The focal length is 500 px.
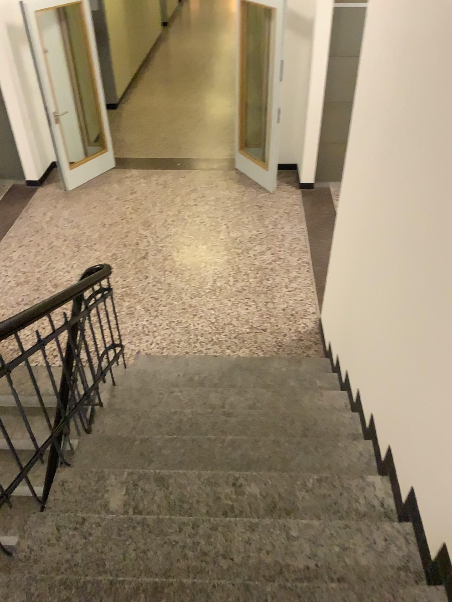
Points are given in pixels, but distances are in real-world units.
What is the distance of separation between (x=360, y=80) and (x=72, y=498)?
2.73m

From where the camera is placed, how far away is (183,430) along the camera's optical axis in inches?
113

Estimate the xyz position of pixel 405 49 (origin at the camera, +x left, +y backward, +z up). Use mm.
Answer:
(-775, -2164, 1058)

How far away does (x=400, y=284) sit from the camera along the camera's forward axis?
2.24 metres

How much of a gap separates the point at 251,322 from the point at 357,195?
6.04ft

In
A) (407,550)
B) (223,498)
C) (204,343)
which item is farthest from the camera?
(204,343)

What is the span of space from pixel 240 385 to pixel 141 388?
687mm

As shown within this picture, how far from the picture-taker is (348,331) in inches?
131

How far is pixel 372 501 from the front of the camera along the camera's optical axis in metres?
2.17

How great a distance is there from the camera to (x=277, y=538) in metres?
1.96

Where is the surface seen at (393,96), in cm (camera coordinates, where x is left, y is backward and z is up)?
(-79, -235, 93)

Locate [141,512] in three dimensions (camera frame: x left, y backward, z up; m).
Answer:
(0.35, -2.10, -0.91)

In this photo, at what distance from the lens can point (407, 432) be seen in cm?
204

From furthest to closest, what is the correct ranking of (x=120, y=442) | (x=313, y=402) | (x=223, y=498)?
(x=313, y=402) > (x=120, y=442) > (x=223, y=498)

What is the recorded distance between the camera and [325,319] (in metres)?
4.03

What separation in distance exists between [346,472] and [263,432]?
1.91 feet

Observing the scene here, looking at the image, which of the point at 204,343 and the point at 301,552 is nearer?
the point at 301,552

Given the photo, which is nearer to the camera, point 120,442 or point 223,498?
point 223,498

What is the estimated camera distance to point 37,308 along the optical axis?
2.19 metres

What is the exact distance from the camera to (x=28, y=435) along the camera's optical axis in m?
2.26

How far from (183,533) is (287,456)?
0.76m

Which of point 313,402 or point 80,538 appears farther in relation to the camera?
point 313,402

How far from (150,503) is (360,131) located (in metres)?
2.35
